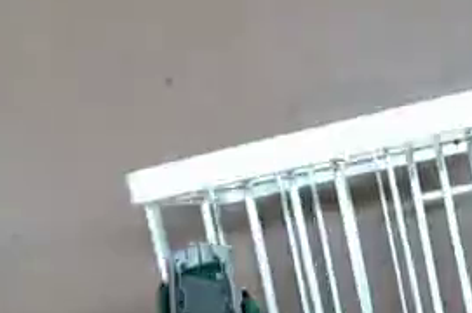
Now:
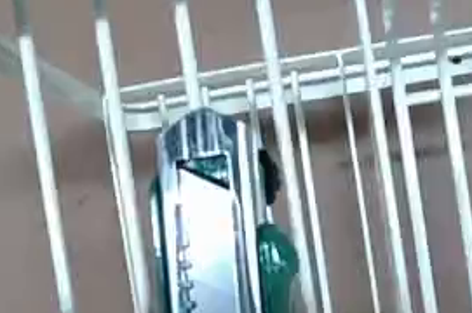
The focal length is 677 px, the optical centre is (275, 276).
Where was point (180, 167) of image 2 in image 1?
moved
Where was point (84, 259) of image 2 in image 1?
hidden
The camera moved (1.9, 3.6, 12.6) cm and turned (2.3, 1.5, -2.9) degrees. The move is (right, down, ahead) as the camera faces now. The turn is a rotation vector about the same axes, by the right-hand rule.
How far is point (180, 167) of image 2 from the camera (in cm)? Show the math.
In image 1: it moved, so can't triangulate
Estimated depth ≈ 14.4 cm
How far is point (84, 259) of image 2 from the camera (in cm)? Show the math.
In image 1: hidden, so can't triangulate
Estimated depth ≈ 31.1 cm
